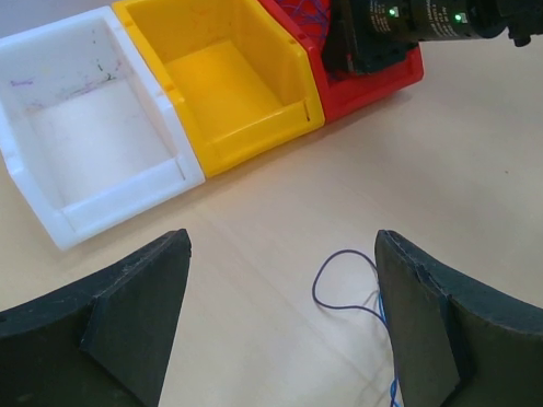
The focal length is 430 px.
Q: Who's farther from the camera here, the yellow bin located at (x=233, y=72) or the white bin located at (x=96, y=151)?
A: the yellow bin
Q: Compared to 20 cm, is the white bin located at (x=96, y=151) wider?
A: no
